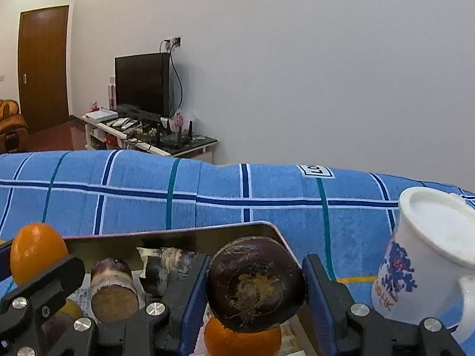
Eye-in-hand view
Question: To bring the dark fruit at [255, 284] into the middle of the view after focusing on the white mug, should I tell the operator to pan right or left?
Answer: Left

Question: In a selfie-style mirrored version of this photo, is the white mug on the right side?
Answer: No

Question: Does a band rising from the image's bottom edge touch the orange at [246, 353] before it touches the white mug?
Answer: Yes

